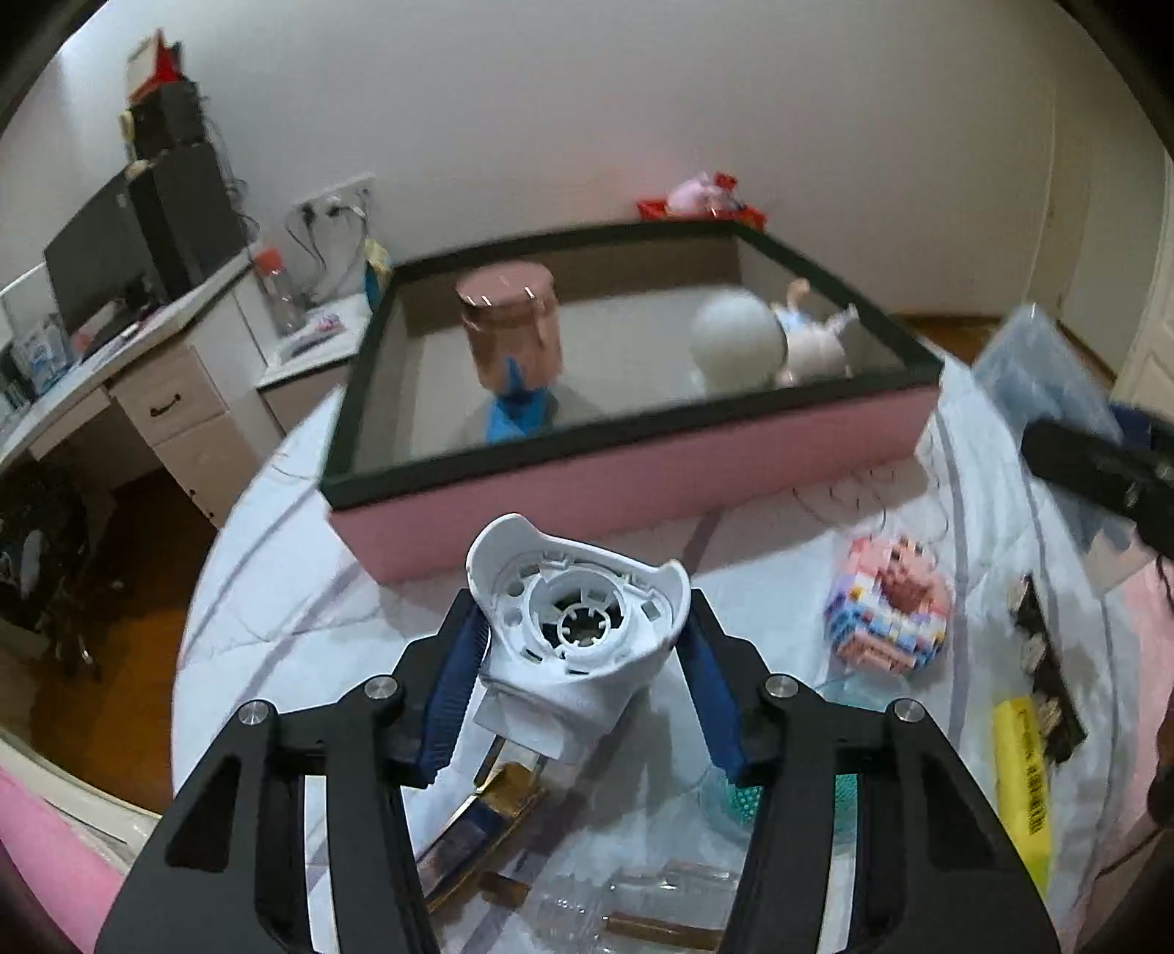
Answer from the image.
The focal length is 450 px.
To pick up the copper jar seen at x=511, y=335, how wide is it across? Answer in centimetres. About 4.3cm
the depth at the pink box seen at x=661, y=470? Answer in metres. About 0.163m
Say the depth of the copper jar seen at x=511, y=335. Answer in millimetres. About 196mm
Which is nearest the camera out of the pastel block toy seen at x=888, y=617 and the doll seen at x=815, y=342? The pastel block toy
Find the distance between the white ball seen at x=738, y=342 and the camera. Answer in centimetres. About 16.8cm
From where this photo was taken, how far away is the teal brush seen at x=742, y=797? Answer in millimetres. About 104mm
